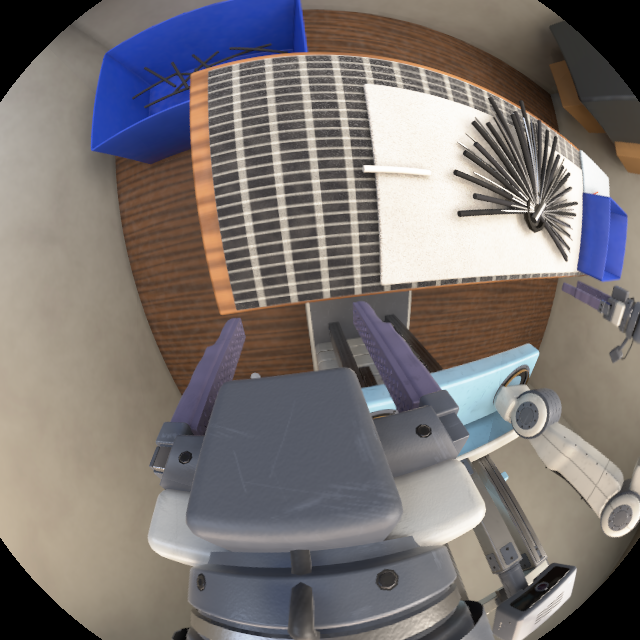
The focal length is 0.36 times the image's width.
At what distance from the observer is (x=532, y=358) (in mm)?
391

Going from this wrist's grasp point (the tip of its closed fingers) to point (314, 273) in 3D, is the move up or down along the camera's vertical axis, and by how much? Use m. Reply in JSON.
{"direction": "up", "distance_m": 0.105}

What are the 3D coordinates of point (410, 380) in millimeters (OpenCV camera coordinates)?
(36, 24, 87)

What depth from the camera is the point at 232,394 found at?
4.5cm

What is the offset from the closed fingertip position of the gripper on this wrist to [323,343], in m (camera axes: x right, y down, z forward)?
(0.034, 0.122, 1.038)

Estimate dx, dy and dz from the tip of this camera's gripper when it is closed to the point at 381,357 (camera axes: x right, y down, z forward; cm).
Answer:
(4.7, 1.8, -5.6)

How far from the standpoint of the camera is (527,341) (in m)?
1.78

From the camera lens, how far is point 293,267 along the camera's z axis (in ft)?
1.67

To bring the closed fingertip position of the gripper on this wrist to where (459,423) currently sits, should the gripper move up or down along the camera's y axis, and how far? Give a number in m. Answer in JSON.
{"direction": "down", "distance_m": 0.035}

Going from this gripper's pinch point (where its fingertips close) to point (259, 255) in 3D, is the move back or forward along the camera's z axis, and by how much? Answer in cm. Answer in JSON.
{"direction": "forward", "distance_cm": 31.9}

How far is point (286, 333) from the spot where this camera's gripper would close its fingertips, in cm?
126.5

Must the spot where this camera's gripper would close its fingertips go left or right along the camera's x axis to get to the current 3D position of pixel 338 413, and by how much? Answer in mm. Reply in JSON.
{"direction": "right", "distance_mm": 19}

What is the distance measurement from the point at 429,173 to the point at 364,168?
15.6cm

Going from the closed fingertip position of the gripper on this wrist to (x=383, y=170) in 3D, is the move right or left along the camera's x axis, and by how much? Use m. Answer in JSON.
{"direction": "right", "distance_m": 0.149}

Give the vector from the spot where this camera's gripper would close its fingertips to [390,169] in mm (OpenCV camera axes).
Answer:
(165, -318, 238)

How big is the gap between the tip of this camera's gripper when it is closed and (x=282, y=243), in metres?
0.36

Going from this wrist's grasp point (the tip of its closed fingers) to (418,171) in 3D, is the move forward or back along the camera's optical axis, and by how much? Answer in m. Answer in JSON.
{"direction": "forward", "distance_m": 0.242}

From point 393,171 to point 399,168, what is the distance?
0.02 metres

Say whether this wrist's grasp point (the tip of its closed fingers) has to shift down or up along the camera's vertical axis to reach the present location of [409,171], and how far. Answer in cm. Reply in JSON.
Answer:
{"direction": "up", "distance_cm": 32.3}
